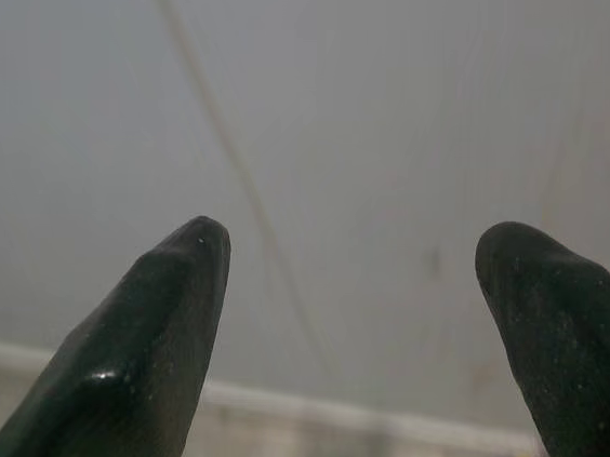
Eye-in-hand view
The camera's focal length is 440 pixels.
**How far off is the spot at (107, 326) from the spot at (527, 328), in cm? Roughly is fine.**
~7 cm

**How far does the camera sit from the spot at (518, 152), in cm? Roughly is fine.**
~23 cm

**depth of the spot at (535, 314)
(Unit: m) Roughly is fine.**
~0.07 m

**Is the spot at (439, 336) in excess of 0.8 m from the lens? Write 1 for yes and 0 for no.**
0

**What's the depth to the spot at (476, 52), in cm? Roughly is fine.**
~20 cm

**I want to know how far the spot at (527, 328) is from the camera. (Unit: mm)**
~78 mm

